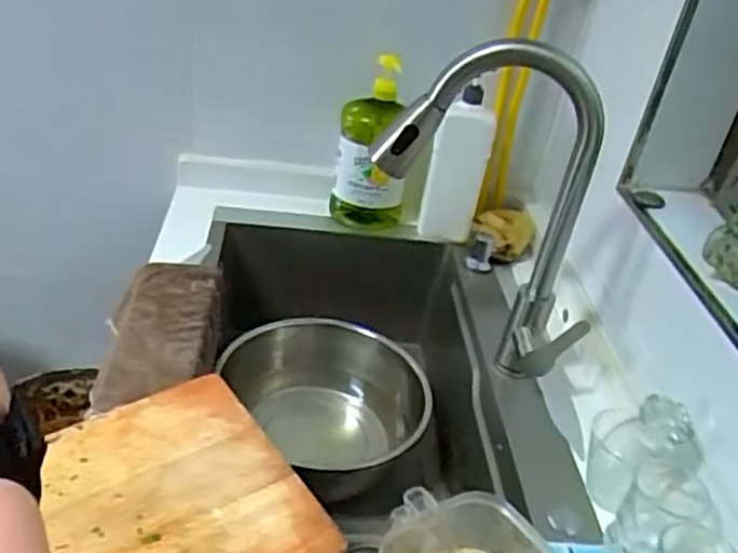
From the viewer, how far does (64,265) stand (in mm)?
1123

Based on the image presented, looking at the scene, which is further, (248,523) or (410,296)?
(410,296)

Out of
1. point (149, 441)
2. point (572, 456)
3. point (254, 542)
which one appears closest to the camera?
point (254, 542)

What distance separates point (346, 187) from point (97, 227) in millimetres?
375

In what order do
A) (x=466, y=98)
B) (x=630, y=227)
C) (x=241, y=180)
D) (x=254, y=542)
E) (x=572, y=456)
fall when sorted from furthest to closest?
(x=241, y=180)
(x=466, y=98)
(x=630, y=227)
(x=572, y=456)
(x=254, y=542)

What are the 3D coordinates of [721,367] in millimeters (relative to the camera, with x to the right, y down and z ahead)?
(349, 90, 722)

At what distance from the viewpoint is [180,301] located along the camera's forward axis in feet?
3.016

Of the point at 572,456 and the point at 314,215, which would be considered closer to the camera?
the point at 572,456

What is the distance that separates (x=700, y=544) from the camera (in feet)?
2.132

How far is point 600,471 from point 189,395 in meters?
0.429

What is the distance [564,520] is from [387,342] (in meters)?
0.399

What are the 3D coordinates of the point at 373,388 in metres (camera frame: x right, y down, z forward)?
(0.007, 0.162, 1.061)

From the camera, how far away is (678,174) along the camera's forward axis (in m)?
0.927

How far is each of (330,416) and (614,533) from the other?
47.1 cm

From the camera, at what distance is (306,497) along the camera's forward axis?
659mm

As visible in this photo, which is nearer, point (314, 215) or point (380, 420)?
point (380, 420)

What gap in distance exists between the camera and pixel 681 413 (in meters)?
0.677

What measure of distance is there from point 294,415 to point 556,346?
0.419 m

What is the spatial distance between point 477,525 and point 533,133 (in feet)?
2.364

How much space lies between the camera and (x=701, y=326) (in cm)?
75.8

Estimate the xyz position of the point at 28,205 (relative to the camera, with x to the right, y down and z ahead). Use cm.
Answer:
(-49.2, -10.2, 105.4)

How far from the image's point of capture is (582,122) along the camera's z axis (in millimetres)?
753

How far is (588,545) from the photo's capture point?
2.288 ft
